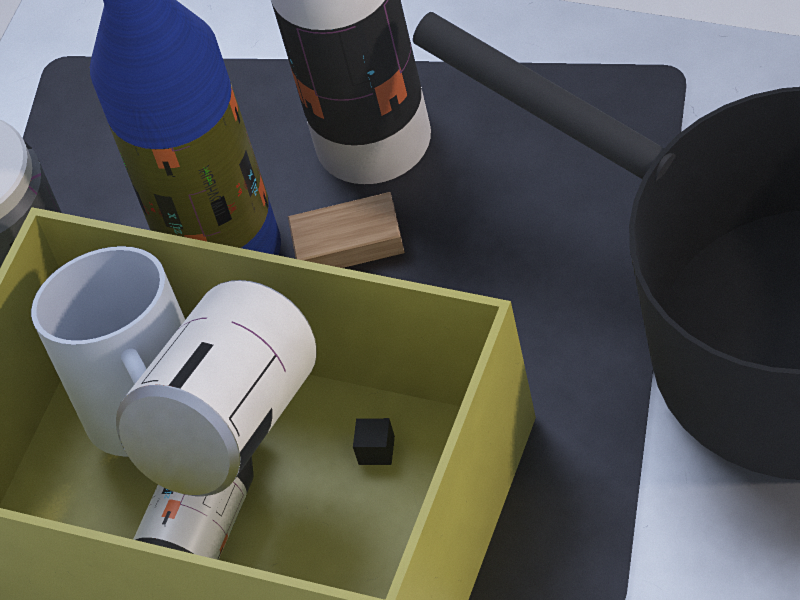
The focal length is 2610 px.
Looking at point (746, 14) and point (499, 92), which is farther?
point (746, 14)

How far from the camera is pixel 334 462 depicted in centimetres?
154.6

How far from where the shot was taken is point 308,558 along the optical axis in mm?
1510

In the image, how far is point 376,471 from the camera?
5.044 ft

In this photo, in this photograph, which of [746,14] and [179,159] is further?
[746,14]

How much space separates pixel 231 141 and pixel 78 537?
269mm

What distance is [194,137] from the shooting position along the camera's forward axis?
1.51 metres

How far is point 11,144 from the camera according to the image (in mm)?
1576

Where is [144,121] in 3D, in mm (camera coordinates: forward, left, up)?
(1494, 146, 102)

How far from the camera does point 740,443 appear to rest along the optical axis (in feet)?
4.86

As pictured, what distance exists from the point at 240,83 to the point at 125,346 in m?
0.32

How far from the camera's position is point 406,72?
5.289 ft

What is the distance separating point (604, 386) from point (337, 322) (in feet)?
0.54

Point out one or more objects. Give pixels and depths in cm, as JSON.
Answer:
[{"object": "block", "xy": [347, 232], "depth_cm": 162.3}, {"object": "mug", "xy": [97, 310], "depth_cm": 154.4}]

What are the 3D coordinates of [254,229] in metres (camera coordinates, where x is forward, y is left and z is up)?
(1.603, 0.089, 0.043)

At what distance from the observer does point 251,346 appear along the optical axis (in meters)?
1.42

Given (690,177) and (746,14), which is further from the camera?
(746,14)

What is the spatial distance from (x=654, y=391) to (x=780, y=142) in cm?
16.5
